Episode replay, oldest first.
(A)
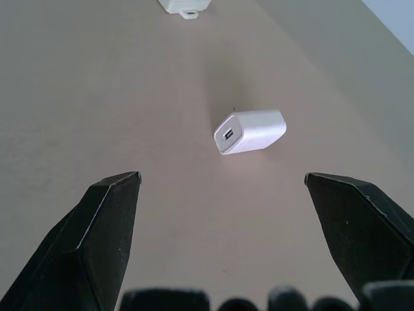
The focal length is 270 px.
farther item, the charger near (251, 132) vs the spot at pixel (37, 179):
the charger near (251, 132)
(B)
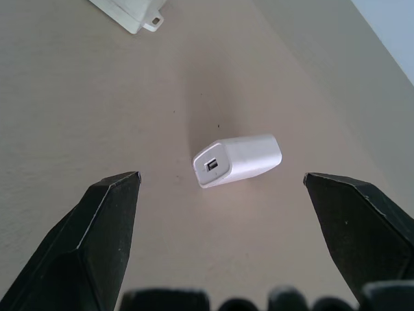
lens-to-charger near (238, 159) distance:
16.6 cm
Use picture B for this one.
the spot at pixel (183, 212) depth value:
18.2 cm
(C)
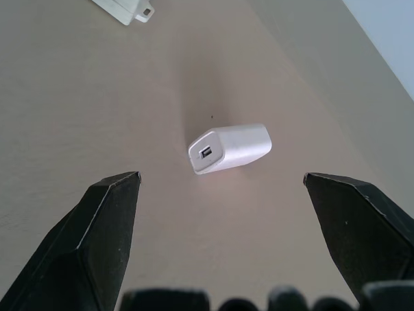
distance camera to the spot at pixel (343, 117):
39.5 cm
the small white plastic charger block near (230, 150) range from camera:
17.3 cm
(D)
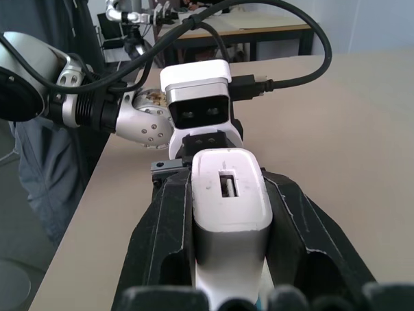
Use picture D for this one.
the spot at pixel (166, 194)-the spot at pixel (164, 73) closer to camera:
the spot at pixel (166, 194)
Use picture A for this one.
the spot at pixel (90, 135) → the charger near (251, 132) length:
11.8 cm
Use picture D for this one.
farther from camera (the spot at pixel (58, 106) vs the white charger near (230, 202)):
the spot at pixel (58, 106)
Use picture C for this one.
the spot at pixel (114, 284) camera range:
7.3 cm
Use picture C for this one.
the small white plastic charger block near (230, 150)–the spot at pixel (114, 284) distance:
11.4 cm
